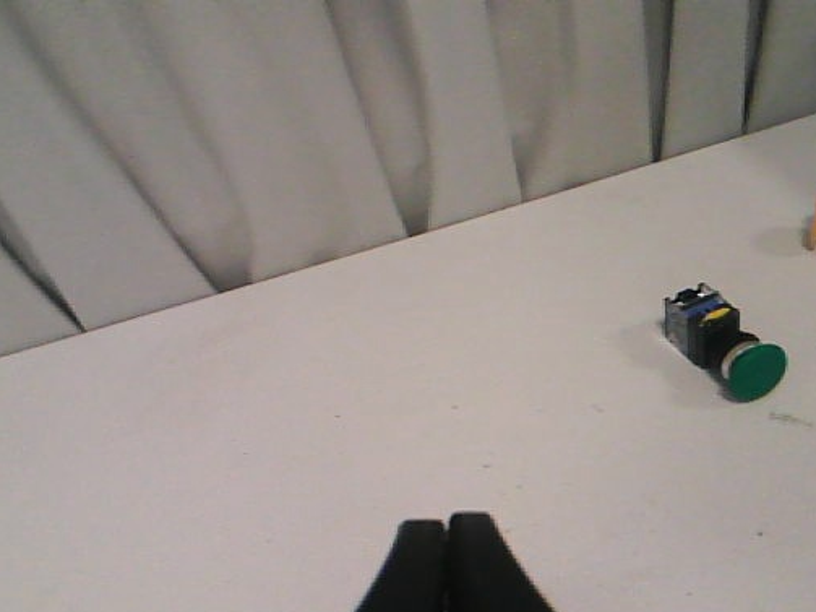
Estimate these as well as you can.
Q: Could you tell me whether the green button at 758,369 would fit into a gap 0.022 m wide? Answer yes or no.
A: no
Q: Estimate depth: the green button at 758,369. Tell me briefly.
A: In camera coordinates, the green button at 758,369 has a depth of 0.454 m.
